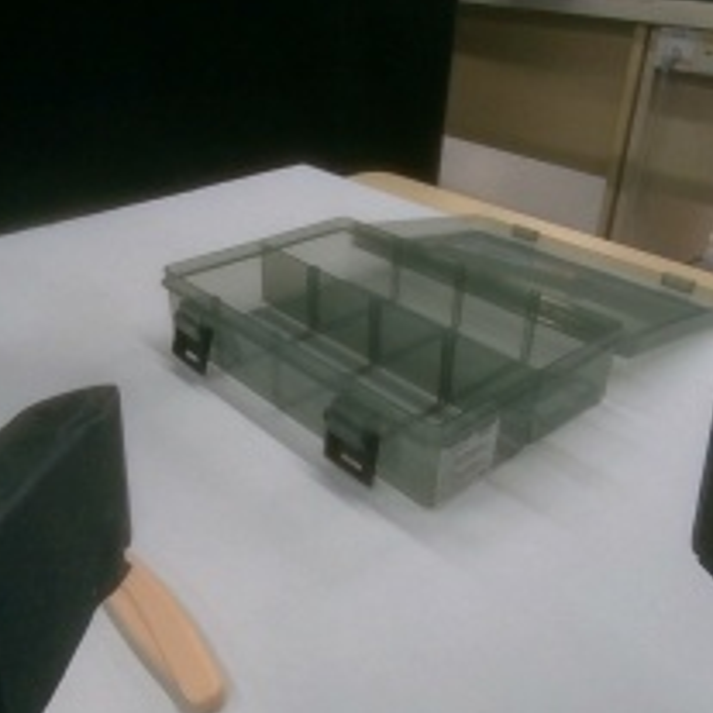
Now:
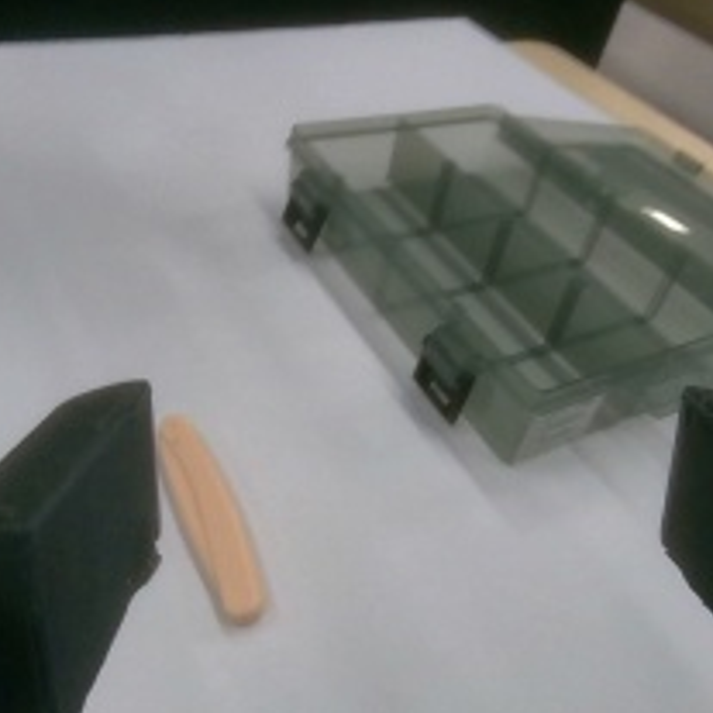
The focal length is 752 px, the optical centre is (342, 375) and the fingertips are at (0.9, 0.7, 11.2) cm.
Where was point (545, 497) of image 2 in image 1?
[474, 530]
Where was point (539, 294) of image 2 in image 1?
[422, 361]
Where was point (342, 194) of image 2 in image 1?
[222, 312]
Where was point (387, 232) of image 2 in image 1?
[272, 334]
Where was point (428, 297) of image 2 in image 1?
[323, 382]
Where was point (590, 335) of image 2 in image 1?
[478, 385]
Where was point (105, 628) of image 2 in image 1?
[63, 642]
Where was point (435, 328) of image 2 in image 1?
[331, 401]
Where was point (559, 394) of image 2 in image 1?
[455, 426]
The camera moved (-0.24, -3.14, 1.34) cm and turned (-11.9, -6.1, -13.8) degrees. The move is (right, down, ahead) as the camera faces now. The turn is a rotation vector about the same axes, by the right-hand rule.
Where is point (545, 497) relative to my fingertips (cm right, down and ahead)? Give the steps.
Match in image 1: (474, 530)
Lens distortion: small
With the camera's turn undone = (474, 530) rotated by (11.9, 6.1, 13.8) degrees = (531, 411)
Shift in y = 411 - 497 = -86 px
Pixels from centre = 411 - 375 = 36 px
Depth = (focal length × move down - pixels from centre × move ahead) / shift = (752 × (-3.14) - 36 × 1.34) / (-86) = (-2361.28 - 48.24) / (-86) = -2409.52 / (-86) = 28.0 cm
Right of the camera = (x - centre x) × depth / focal length = (545 - 342) × 28.0 / 752 = 7.6 cm
Down from the camera = (y - centre y) × depth / focal length = (497 - 375) × 28.0 / 752 = 4.5 cm
From the fingertips = (right, down, depth) - fingertips = (7.6, 4.5, 28.0) - (0.9, 0.7, 11.2) = (6.7, 3.8, 16.8) cm
If I closed now, would that point be between the fingertips? no
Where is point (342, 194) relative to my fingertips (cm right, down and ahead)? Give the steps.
Match in image 1: (222, 312)
Lens distortion: small
With the camera's turn undone = (222, 312) rotated by (11.9, 6.1, 13.8) degrees = (337, 134)
Shift in y = 134 - 194 = -60 px
Pixels from centre = 134 - 375 = -241 px
Depth = (focal length × move down - pixels from centre × move ahead) / shift = (752 × (-3.14) - (-241) × 1.34) / (-60) = (-2361.28 - (-322.94)) / (-60) = -2038.34 / (-60) = 34.0 cm
Right of the camera = (x - centre x) × depth / focal length = (342 - 342) × 34.0 / 752 = 0.0 cm
Down from the camera = (y - centre y) × depth / focal length = (194 - 375) × 34.0 / 752 = -8.2 cm
From the fingertips = (right, down, depth) - fingertips = (0.0, -8.2, 34.0) - (0.9, 0.7, 11.2) = (-0.9, -8.9, 22.8) cm
If I closed now, would that point be between the fingertips? no
